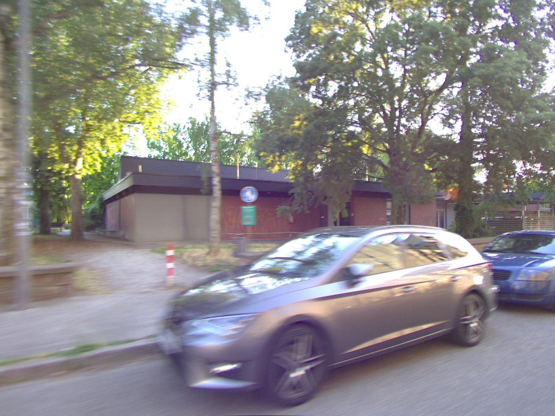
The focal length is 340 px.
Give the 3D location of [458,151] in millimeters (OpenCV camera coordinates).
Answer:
(6754, -2032, 12982)

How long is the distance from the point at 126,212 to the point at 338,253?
2101 cm

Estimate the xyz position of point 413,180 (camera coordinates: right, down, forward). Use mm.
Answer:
(5120, -1007, 13072)

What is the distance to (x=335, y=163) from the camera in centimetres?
1474

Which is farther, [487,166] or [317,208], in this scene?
[317,208]

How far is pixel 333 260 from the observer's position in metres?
3.41

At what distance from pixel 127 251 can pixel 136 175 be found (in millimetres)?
6793

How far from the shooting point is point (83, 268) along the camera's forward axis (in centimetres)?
789

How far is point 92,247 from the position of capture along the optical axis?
45.6 feet

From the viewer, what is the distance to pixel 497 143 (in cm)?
1150

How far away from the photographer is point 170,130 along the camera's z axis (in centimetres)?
1820

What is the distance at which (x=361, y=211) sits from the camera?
24.7m

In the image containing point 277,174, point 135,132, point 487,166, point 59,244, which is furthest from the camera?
point 277,174

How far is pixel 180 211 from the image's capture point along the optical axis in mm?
21007

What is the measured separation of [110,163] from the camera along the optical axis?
151ft

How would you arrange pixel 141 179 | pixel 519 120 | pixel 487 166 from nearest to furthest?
pixel 519 120, pixel 487 166, pixel 141 179

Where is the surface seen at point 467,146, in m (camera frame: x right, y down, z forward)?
(7.35, -2.30, 13.51)

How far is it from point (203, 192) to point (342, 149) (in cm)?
1067

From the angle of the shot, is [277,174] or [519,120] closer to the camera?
[519,120]

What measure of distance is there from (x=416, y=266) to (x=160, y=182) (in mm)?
17393

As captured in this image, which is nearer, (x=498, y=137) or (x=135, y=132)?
(x=498, y=137)

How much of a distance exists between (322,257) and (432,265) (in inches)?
56.6

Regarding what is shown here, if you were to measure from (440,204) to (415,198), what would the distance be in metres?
30.4
